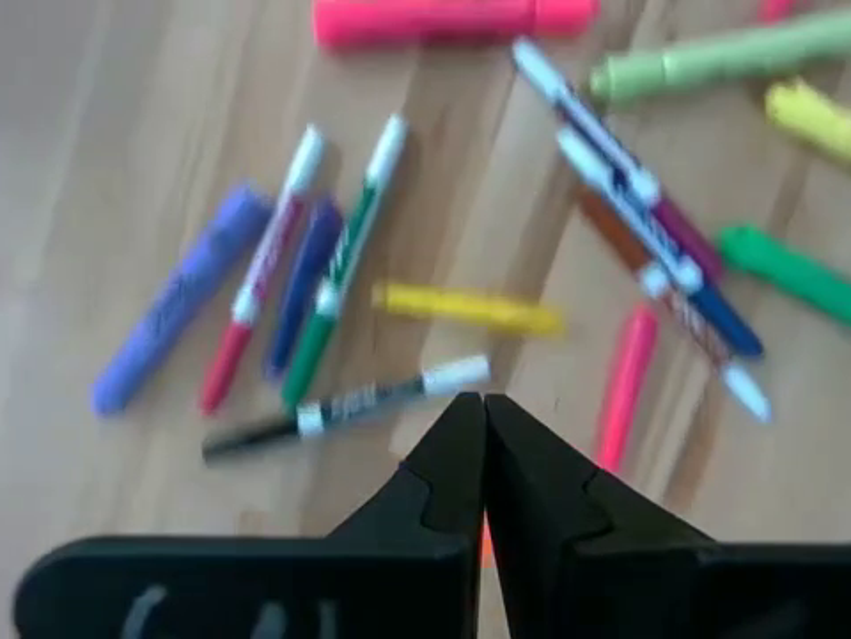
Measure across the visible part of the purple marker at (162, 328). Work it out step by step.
Actual size ≈ 12.0 cm
Opposite edges: (101, 415), (258, 194)
Size in the image = √((258 - 101)² + (415 - 194)²) = 271 px
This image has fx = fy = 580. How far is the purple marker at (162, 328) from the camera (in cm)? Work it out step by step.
Depth = focal length × actual size / size in the image = 580 × 12.0 / 271 = 25.7 cm
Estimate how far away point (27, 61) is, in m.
0.250
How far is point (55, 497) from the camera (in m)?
0.269
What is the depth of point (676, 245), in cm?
25.6
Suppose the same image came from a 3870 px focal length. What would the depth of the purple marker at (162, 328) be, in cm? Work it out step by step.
Depth = focal length × actual size / size in the image = 3870 × 12.0 / 271 = 171.4 cm
